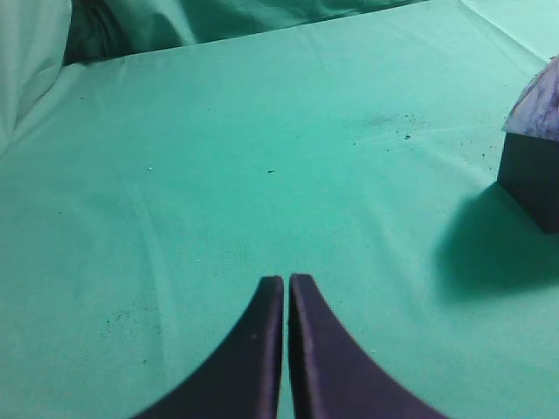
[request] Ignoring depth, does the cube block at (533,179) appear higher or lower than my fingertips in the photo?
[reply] Higher.
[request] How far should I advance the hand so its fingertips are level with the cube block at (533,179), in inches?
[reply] About 6.9 inches.
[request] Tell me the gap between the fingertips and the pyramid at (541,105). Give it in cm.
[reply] About 23.0 centimeters.
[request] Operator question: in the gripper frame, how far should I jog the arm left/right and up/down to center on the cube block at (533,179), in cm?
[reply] 16.6 centimeters right / 2.1 centimeters down.
